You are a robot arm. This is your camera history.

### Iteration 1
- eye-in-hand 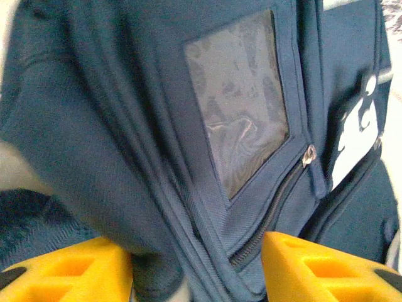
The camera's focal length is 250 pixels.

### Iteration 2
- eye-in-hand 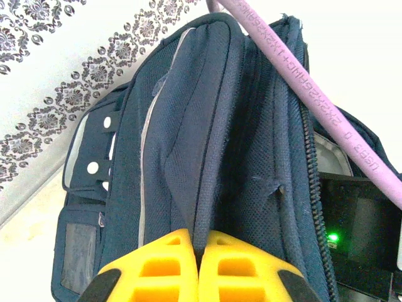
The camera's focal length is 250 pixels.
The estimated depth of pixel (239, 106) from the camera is 105 millimetres.
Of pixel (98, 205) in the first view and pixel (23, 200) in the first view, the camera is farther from pixel (23, 200) in the first view.

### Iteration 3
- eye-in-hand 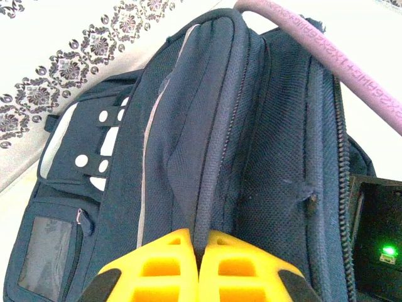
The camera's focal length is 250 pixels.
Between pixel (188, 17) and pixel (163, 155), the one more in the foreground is pixel (163, 155).
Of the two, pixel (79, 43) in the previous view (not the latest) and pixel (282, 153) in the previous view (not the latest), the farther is pixel (79, 43) in the previous view (not the latest).
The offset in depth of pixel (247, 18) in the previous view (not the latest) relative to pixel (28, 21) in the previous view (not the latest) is -221 millimetres.
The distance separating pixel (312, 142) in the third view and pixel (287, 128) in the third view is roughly 11 millimetres.
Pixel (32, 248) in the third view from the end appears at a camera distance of 106 millimetres.
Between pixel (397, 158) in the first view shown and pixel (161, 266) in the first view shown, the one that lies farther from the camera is pixel (397, 158) in the first view shown.
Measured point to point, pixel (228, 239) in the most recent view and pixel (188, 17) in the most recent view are 487 millimetres apart.
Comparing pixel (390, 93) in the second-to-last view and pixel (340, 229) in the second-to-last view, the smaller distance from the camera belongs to pixel (340, 229) in the second-to-last view.
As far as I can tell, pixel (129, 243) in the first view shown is 71 millimetres from the camera.
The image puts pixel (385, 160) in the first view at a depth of 446 millimetres.
